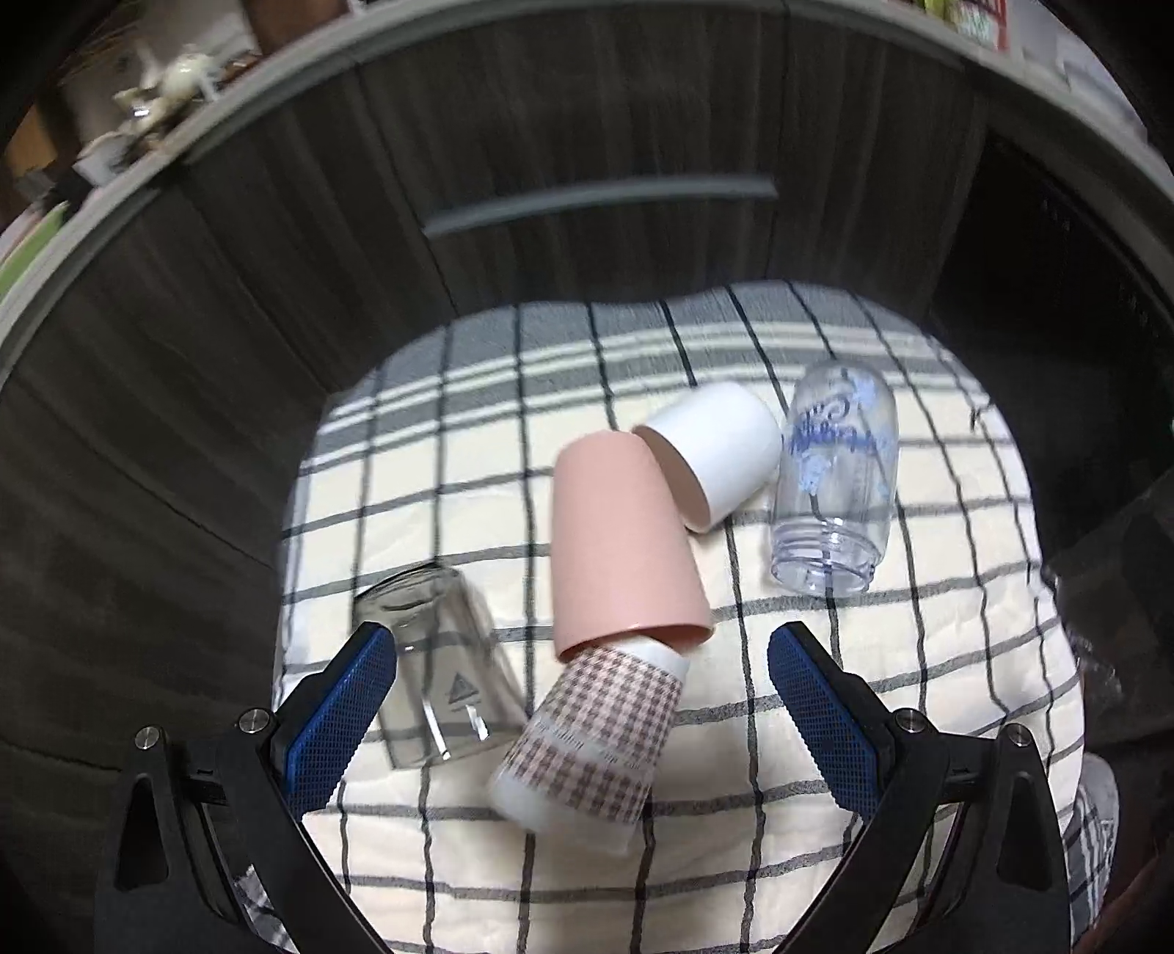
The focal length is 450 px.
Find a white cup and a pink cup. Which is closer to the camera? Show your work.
White cup: at (715, 445), depth ≈ 20.9 cm
Pink cup: at (621, 558), depth ≈ 18.7 cm
Compare the depths: 18.7 < 20.9
Closer: pink cup
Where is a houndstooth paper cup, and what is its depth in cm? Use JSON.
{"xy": [577, 776], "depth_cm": 14.9}
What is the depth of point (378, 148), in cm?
46.4
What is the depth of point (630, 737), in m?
0.161
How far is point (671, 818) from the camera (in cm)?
18.4
